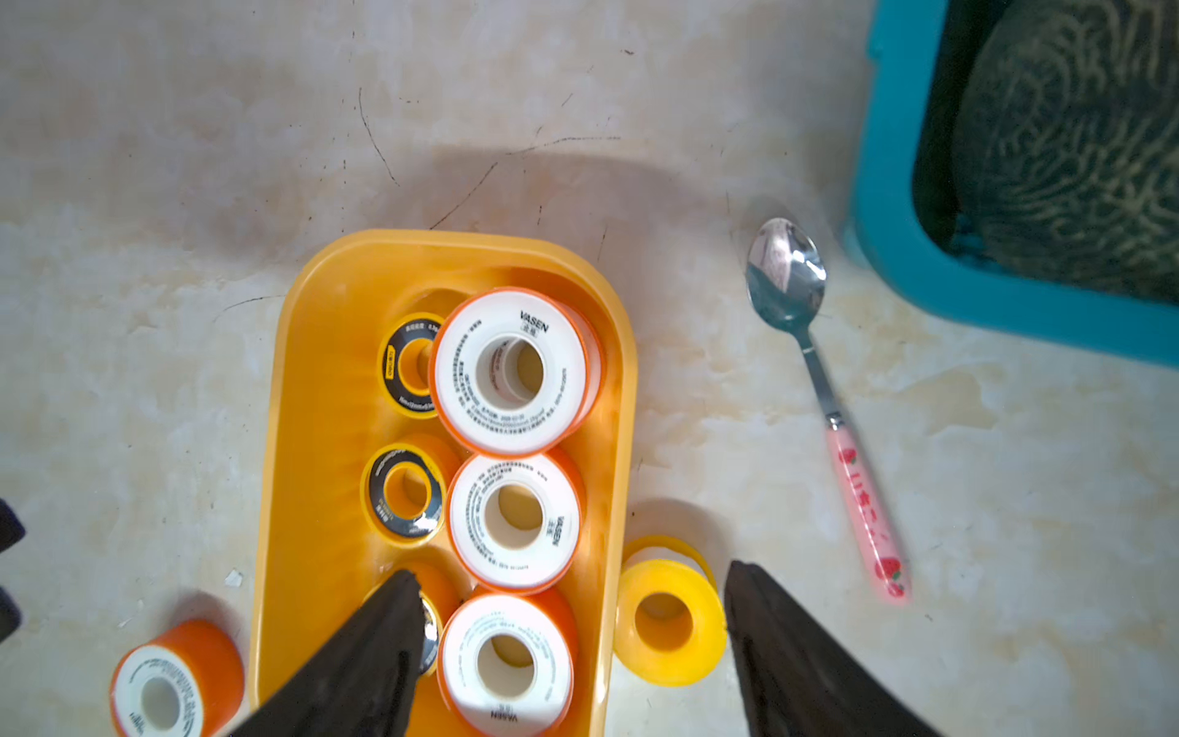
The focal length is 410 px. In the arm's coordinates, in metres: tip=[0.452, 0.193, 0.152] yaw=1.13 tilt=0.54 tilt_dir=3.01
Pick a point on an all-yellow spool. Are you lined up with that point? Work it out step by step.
All-yellow spool: at (667, 621)
Where the gripper would land: (611, 503)
Error right in the picture ≈ 0.023 m
Error up in the picture ≈ -0.075 m
Picture right, in the arm's axes = (cos(yaw), sin(yaw)) = (cos(1.13), sin(1.13)) = (0.427, 0.904)
Picture up, in the arm's axes = (-sin(yaw), cos(yaw)) = (-0.904, 0.427)
Move = error right × picture right + error up × picture up = 0.023 × (0.427, 0.904) + (-0.075) × (-0.904, 0.427) = (0.078, -0.011) m
Goal = tip + move = (0.452, 0.193) + (0.078, -0.011) = (0.530, 0.182) m
Distance to move = √(0.078² + (-0.011)²) = 0.079 m
Lined up (within 0.02 m)? 0.079 ≥ 0.02, so no
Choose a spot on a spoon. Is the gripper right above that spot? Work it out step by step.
Spoon: at (823, 395)
Where the gripper would land: (611, 503)
Error right in the picture ≈ 0.100 m
Error up in the picture ≈ 0.038 m
Picture right, in the arm's axes = (cos(yaw), sin(yaw)) = (cos(1.13), sin(1.13)) = (0.427, 0.904)
Picture up, in the arm's axes = (-sin(yaw), cos(yaw)) = (-0.904, 0.427)
Move = error right × picture right + error up × picture up = 0.100 × (0.427, 0.904) + 0.038 × (-0.904, 0.427) = (0.008, 0.107) m
Goal = tip + move = (0.452, 0.193) + (0.008, 0.107) = (0.460, 0.300) m
Distance to move = √(0.008² + 0.107²) = 0.107 m
Lined up (within 0.02 m)? 0.107 ≥ 0.02, so no
